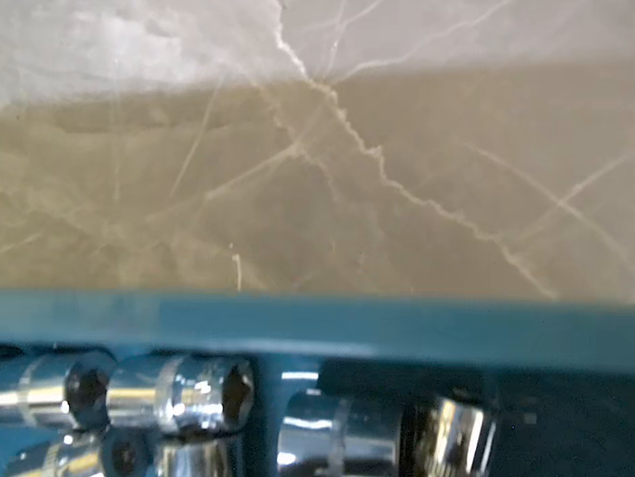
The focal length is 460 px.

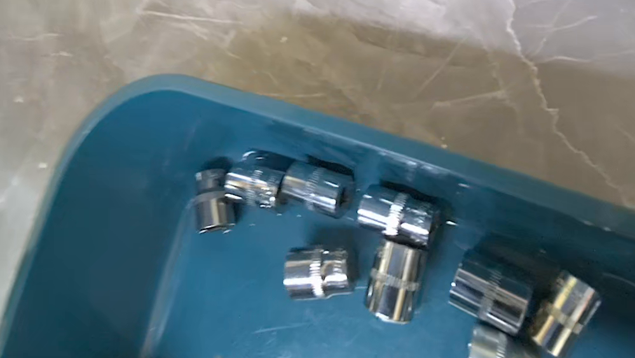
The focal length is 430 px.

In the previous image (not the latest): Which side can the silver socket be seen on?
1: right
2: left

2

